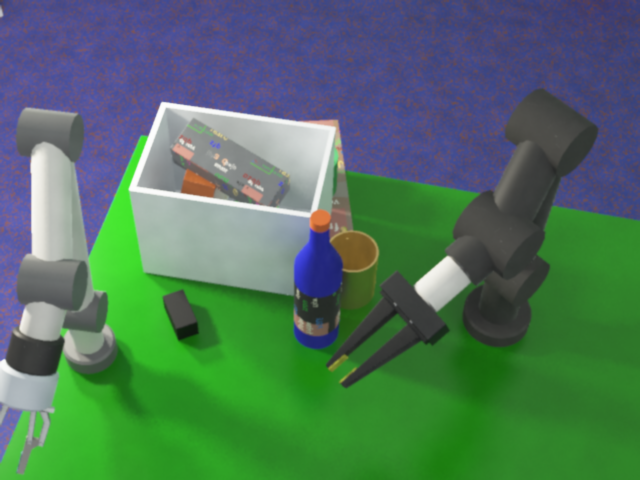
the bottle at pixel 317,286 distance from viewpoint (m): 1.66
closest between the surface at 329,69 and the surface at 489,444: surface at 489,444
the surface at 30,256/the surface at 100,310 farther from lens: surface at 100,310
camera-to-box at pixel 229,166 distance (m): 1.75
